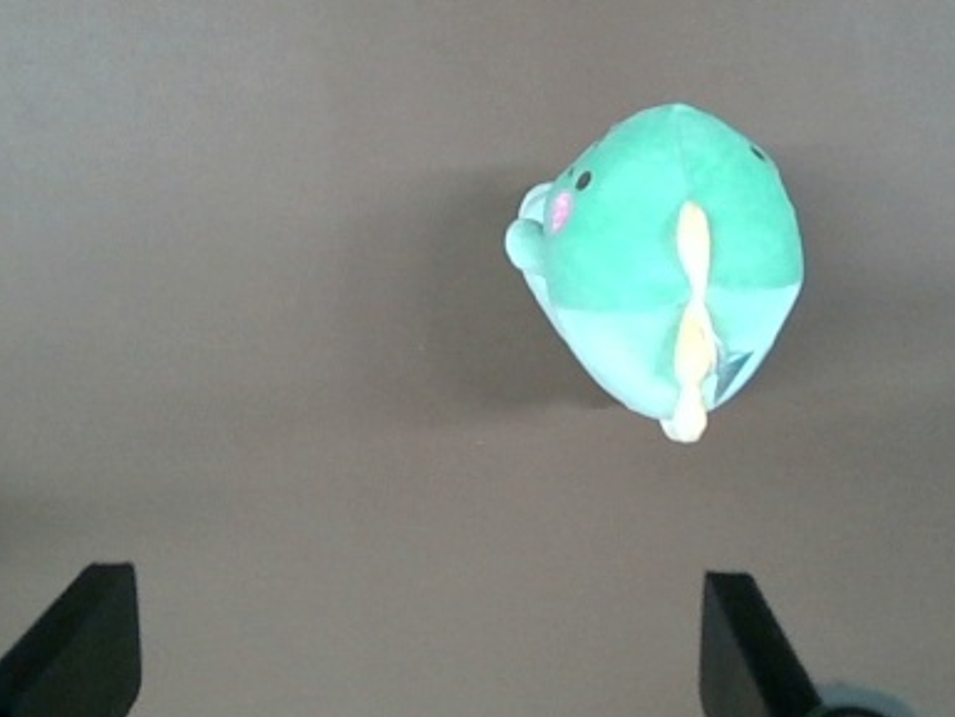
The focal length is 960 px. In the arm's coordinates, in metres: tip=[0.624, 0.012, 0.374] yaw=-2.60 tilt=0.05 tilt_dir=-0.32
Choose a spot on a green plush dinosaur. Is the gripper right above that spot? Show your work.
Green plush dinosaur: pixel (661, 259)
Where the gripper would land: (490, 299)
Error right in the picture ≈ 0.069 m
Error up in the picture ≈ 0.038 m
Picture right, in the arm's axes = (cos(yaw), sin(yaw)) = (cos(-2.60), sin(-2.60)) = (-0.857, -0.516)
Picture up, in the arm's axes = (-sin(yaw), cos(yaw)) = (0.516, -0.857)
Move = error right × picture right + error up × picture up = 0.069 × (-0.857, -0.516) + 0.038 × (0.516, -0.857) = (-0.040, -0.068) m
Target = tip + move = (0.624, 0.012) + (-0.040, -0.068) = (0.584, -0.056) m
Length of the move = √((-0.040)² + (-0.068)²) = 0.079 m
Lined up (within 0.02 m)? 0.079 ≥ 0.02, so no
